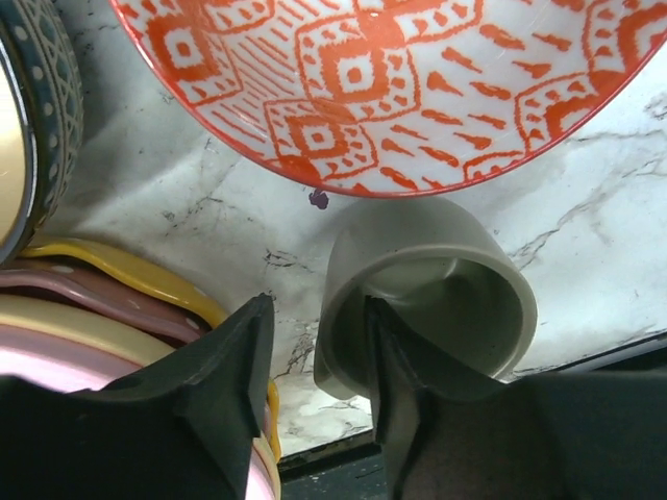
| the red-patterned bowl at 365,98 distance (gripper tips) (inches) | 2.9 |
